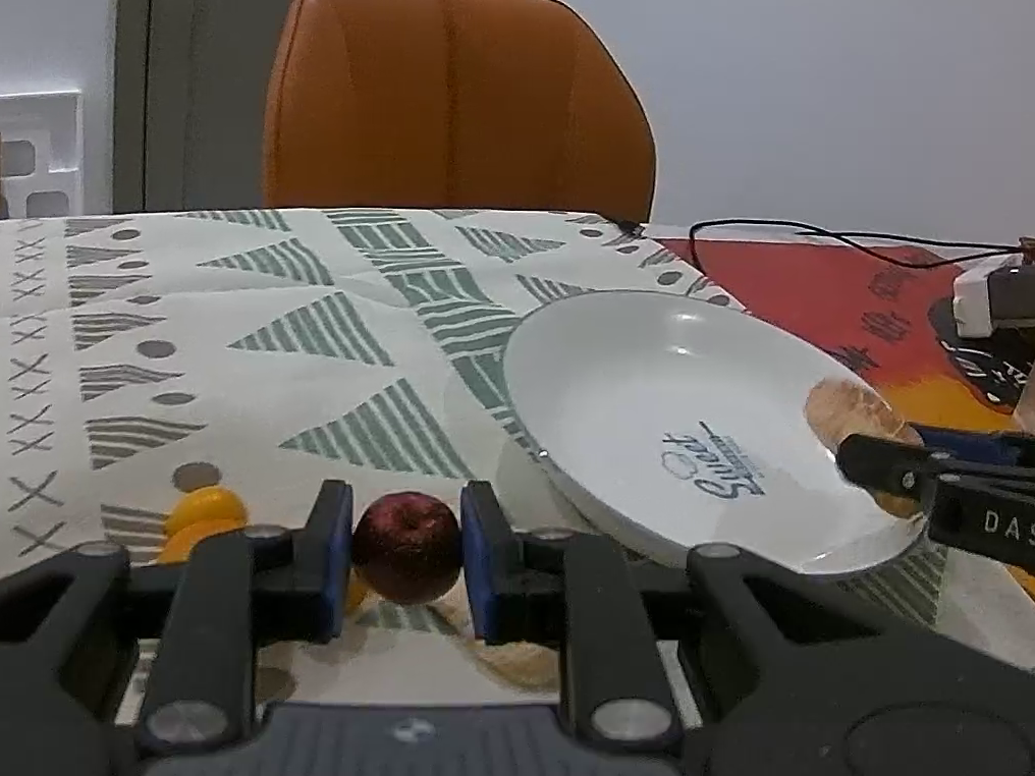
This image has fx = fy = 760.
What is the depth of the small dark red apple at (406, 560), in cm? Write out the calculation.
Real size ≈ 2.0 cm
Edge pixels: (406, 492), (406, 604)
Apparent size = 604 - 492 = 112 px
Distance = focal length * real size / apparent size = 760 * 2.0 / 112 = 13.6 cm
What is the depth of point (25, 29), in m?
1.38
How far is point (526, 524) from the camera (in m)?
0.28
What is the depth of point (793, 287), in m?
0.56
